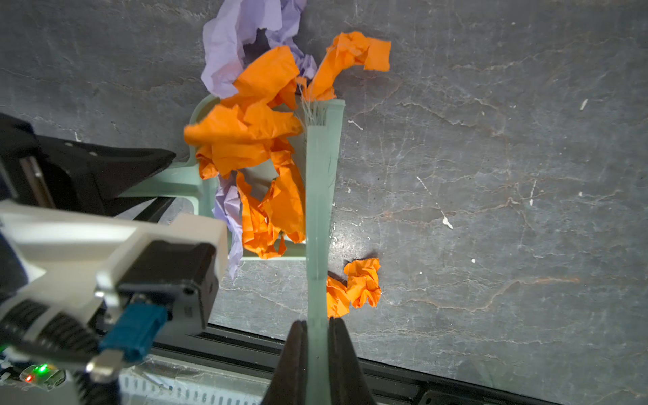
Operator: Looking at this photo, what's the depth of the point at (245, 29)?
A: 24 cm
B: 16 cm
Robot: B: 16 cm
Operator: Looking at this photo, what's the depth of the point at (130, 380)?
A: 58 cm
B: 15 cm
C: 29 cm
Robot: C: 29 cm
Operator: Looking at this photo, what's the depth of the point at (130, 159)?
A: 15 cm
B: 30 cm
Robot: A: 15 cm
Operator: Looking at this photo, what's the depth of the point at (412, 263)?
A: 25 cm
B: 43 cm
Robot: A: 25 cm
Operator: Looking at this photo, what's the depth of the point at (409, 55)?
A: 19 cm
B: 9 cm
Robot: A: 19 cm
